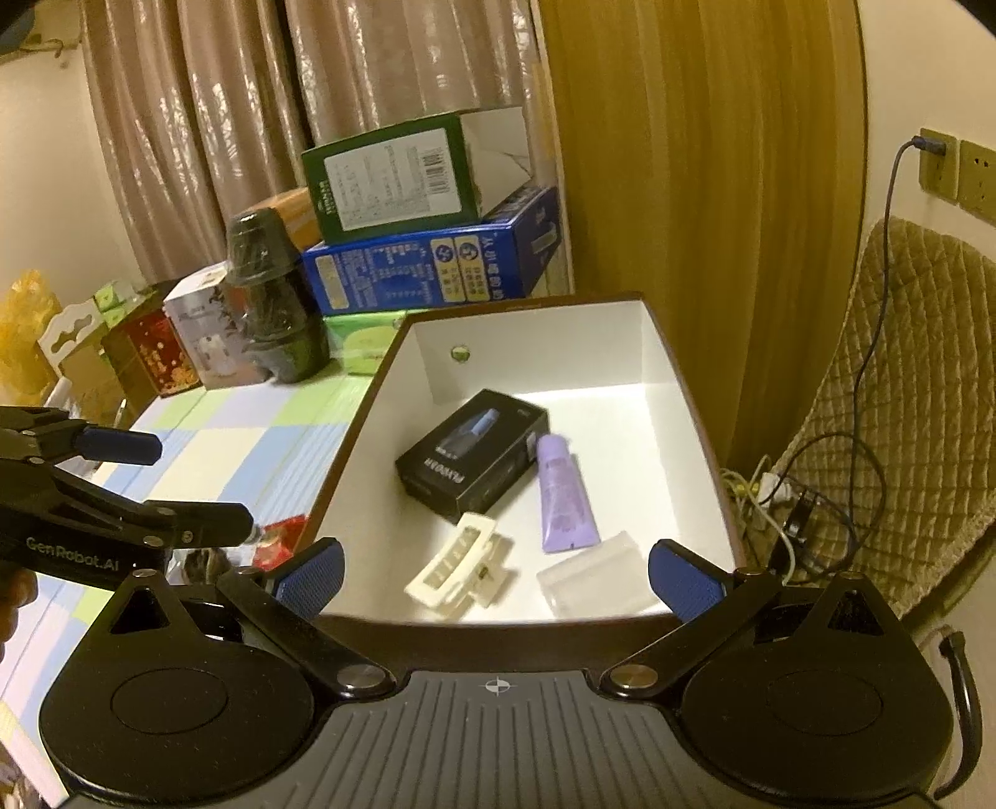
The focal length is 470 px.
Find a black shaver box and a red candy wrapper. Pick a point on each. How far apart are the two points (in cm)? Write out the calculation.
Black shaver box: pixel (474, 453), depth ≈ 40.2 cm
Red candy wrapper: pixel (281, 539), depth ≈ 39.1 cm
Offset in the image plane ≈ 19.6 cm
Depth offset = 40.2 - 39.1 = 1.1 cm
Distance = √(offset in the image plane² + depth offset²) = √(19.6² + 1.1²) = 19.6 cm
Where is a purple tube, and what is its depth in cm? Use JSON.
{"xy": [564, 495], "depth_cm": 38.6}
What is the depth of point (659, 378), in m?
0.403
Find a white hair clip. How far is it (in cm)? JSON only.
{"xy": [461, 564], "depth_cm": 33.8}
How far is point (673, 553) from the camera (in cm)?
11.6
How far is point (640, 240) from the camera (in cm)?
63.4
